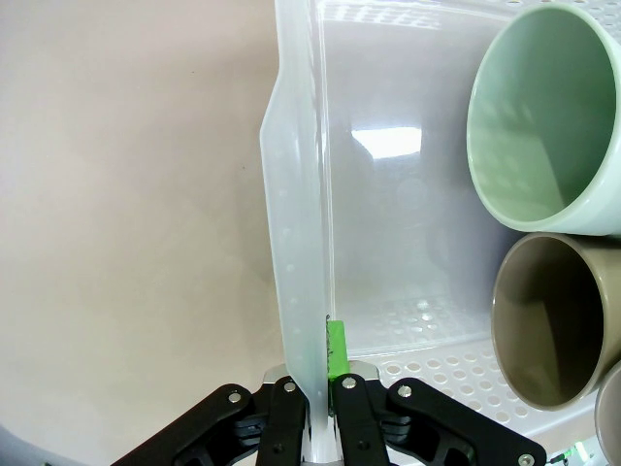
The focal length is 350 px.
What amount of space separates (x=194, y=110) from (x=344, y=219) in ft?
0.304

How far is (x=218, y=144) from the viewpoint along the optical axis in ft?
0.534

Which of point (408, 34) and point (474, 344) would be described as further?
point (474, 344)

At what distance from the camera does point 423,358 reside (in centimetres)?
20.0

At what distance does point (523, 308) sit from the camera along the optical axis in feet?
0.544

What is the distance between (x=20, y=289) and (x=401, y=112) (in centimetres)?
28.2

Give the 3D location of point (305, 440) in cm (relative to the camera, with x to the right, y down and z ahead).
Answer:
(-0.1, 5.4, 8.3)

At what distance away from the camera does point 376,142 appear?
0.162 m

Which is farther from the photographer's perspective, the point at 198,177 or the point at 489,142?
the point at 198,177

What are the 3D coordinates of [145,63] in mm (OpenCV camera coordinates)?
(-82, -86, 146)

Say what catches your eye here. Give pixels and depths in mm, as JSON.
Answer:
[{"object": "basket", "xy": [297, 243], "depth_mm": 95}]

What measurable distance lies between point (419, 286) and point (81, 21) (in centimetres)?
24.1

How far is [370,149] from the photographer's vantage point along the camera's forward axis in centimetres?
16.3

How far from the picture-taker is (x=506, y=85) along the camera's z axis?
0.447 feet

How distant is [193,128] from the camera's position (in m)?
0.160

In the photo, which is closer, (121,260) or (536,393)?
(536,393)

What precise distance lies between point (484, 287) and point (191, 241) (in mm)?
172

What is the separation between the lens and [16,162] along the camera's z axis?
0.162m
